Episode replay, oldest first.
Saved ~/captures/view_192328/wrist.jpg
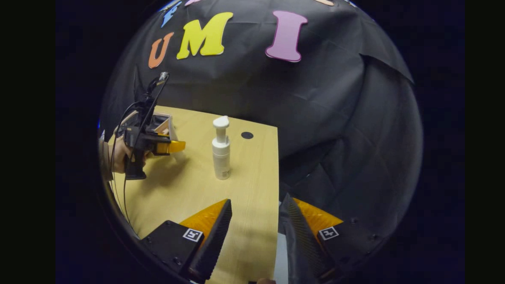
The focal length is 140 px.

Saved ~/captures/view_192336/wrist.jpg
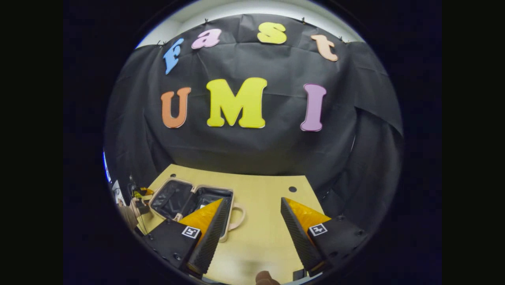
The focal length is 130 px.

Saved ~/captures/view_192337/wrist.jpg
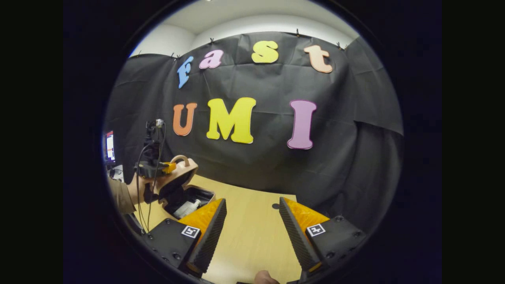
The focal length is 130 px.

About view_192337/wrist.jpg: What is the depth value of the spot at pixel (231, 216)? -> From the look of it, the spot at pixel (231, 216) is 62.5cm from the camera.
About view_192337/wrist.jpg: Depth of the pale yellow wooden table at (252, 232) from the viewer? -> The camera sees the pale yellow wooden table at (252, 232) at a depth of 51.3cm.
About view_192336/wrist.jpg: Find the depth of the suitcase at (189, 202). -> The suitcase at (189, 202) has a depth from the camera of 53.3cm.
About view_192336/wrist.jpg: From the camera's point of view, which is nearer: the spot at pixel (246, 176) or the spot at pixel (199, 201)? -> In the comparison between the spot at pixel (246, 176) and the spot at pixel (199, 201), the closer to the camera is the spot at pixel (199, 201).
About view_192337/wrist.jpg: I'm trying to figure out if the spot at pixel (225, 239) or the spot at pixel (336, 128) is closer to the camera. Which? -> Comparing the spot at pixel (225, 239) and the spot at pixel (336, 128), the smaller distance from the camera belongs to the spot at pixel (225, 239).
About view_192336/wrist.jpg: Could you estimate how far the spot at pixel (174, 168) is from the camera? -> In camera coordinates, the spot at pixel (174, 168) has a depth of 91.4cm.
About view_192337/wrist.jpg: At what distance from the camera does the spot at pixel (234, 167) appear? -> Relative to the camera, the spot at pixel (234, 167) sits at a depth of 90.1cm.
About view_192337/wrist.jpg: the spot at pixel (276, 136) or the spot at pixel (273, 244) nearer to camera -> Out of the spot at pixel (276, 136) and the spot at pixel (273, 244), closest to the camera is the spot at pixel (273, 244).
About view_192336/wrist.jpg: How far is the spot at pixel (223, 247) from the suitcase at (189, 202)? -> A string stretched from the spot at pixel (223, 247) to the suitcase at (189, 202) would measure 28.8cm.
